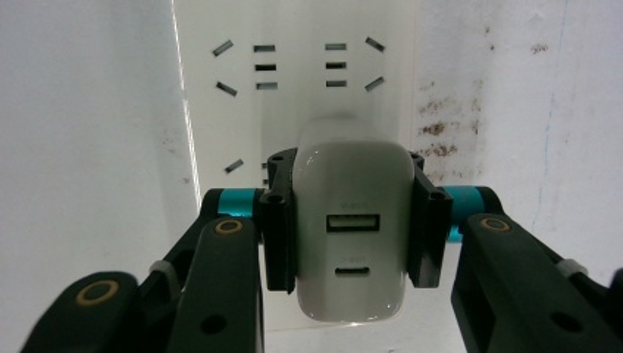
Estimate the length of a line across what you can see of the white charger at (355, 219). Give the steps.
Real span ≈ 2.8 cm
Edge pixels: (297, 219), (409, 219)
Span in pixels = 409 - 297 = 112 px
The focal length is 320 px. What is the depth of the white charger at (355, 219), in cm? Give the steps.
Distance = focal length * real span / span in pixels = 320 * 2.8 / 112 = 8.0 cm
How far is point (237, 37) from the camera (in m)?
0.110
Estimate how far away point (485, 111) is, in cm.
15.3
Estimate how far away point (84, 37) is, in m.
0.131
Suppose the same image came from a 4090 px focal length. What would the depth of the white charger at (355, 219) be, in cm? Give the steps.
Distance = focal length * real span / span in pixels = 4090 * 2.8 / 112 = 102.2 cm
